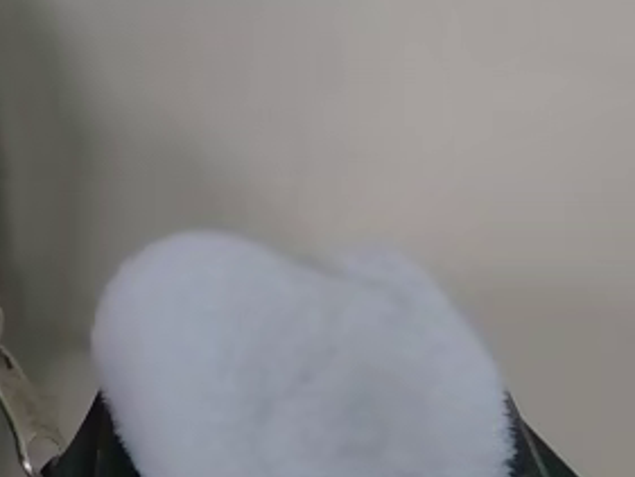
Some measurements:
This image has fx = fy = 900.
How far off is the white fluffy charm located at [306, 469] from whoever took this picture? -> 62 mm
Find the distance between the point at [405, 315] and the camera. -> 70 mm
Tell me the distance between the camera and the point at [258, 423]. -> 64 mm
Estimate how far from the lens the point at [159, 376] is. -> 66 mm
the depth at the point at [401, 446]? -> 65 mm
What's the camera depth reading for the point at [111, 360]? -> 70 mm
